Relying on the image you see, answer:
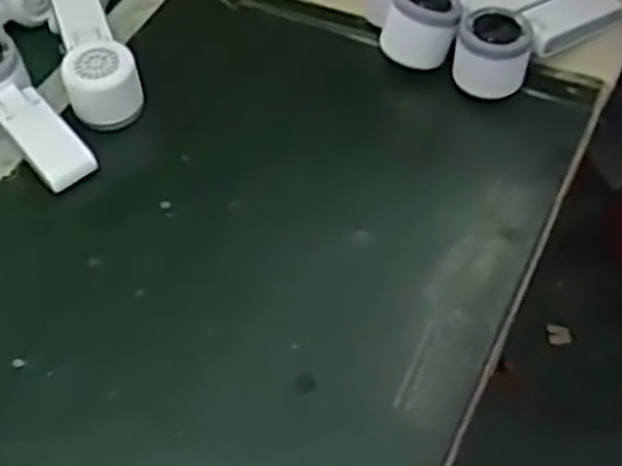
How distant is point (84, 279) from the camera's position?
0.618 metres

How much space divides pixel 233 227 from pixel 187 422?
0.560 ft

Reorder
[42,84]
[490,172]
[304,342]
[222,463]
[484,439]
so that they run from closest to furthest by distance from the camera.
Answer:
[222,463]
[304,342]
[490,172]
[42,84]
[484,439]

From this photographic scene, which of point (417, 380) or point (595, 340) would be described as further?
point (595, 340)

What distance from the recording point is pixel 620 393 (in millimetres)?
1318

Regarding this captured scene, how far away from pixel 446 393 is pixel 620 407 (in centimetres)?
88.0

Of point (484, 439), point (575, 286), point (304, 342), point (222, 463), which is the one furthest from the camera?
point (575, 286)

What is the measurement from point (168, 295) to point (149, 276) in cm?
2.2

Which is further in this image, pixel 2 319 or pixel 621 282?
pixel 621 282

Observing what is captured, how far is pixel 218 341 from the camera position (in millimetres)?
592

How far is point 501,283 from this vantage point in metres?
0.596

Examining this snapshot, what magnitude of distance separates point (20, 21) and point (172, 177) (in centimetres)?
23.5

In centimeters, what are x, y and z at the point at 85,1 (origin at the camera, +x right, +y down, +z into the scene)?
(-19.4, -19.9, 73.5)

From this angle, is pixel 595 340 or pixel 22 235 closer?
pixel 22 235

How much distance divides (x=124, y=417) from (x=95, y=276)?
117mm

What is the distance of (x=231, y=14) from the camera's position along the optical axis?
0.793m

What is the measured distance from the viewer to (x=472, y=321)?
57.2cm

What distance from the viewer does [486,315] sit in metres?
0.578

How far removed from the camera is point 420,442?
532 millimetres

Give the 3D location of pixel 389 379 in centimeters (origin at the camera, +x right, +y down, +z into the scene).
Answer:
(5.2, 9.6, 56.3)

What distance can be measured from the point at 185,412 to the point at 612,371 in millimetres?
948

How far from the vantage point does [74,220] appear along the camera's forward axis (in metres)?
0.651

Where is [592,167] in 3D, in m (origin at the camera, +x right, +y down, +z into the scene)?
(0.475, -0.111, 1.439)
